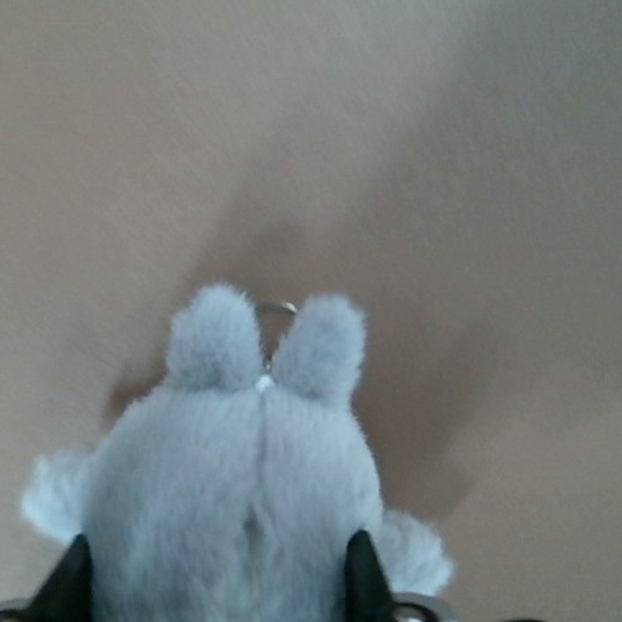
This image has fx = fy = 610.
Can you tell how far the plush toy at (234, 498) is from the camera?
a) 37.3 inches
b) 19.4 inches
c) 10.1 inches
d) 5.3 inches
=> d) 5.3 inches
Estimate how far the plush toy at (234, 498) sits to the left or right of the gripper tips. (Unit: inches)
=> Right: 0.2 inches
Which direction, up or down in its own view, must the hand go to point right at the plush toy at (234, 498)?
a) down
b) up
=> b) up
